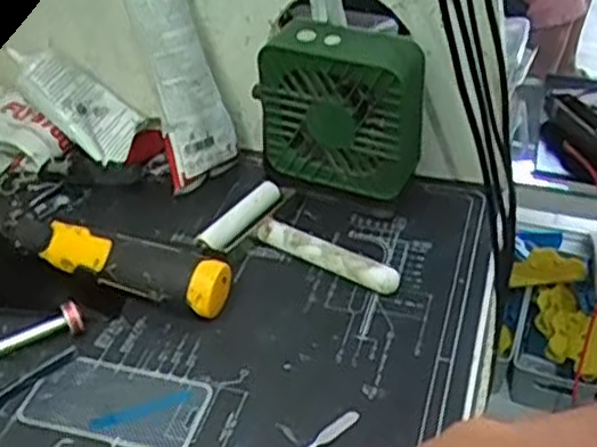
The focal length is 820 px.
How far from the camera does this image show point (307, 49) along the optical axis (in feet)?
1.590

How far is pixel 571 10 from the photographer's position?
136.4 cm

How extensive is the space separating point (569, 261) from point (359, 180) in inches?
25.12

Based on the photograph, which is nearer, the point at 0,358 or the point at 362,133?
the point at 0,358

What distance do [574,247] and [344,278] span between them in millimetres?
827

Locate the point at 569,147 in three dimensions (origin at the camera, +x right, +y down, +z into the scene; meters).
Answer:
(0.289, -0.082, 0.869)

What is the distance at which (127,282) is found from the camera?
0.464 metres

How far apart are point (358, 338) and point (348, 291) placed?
0.116ft

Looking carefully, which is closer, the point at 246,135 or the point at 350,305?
the point at 350,305

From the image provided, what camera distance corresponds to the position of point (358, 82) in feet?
1.567

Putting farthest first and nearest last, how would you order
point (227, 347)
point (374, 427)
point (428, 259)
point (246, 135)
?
point (246, 135) → point (428, 259) → point (227, 347) → point (374, 427)

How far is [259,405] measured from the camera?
1.365ft

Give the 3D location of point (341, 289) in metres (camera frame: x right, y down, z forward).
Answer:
(0.025, 0.039, 0.479)

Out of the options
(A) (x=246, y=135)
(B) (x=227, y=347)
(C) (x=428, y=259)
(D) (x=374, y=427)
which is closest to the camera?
(D) (x=374, y=427)

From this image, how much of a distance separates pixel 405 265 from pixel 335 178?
7.8 centimetres

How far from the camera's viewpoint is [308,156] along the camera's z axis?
530mm

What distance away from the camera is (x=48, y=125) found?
1.923 ft

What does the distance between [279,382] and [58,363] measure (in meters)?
0.118

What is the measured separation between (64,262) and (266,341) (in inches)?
4.99

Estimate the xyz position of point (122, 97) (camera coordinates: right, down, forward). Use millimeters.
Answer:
(-126, -91, 597)

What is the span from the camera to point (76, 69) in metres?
0.592

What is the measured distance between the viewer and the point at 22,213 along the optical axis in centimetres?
54.5

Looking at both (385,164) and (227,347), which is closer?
(227,347)
